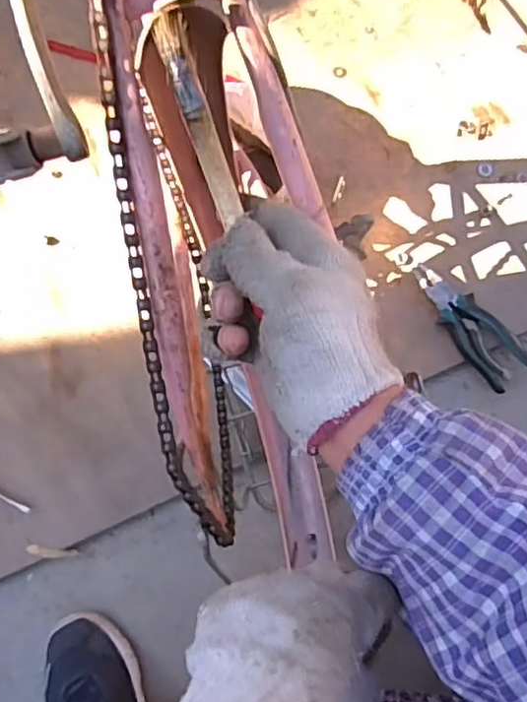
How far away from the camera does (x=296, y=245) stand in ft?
1.173

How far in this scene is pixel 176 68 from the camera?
1.090ft

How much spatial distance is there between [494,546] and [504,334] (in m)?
0.560

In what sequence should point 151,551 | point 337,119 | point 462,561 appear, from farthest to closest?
point 337,119, point 151,551, point 462,561

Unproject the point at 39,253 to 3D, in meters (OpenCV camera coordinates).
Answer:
(-0.282, -0.123, 0.843)

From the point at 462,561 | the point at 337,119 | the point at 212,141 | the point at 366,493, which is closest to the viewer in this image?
the point at 462,561

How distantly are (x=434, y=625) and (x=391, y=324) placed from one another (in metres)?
0.563

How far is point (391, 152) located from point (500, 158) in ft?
0.489

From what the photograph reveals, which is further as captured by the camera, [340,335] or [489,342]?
[489,342]

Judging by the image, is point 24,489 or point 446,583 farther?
point 24,489

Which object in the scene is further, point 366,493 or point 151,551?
point 151,551

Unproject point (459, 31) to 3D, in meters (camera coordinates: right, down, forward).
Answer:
(0.275, -0.445, 0.896)

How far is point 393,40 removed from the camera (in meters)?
0.911

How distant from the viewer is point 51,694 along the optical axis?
0.725 metres

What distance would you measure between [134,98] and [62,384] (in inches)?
19.88

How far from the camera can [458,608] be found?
288mm

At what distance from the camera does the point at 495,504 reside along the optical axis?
0.273 m

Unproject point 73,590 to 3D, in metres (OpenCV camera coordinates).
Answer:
(-0.230, 0.292, 0.787)

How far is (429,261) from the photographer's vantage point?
832 mm

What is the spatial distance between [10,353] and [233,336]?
53.8 cm

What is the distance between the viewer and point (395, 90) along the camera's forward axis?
88.7 centimetres

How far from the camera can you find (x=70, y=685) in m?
0.713

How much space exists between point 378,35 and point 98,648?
881mm
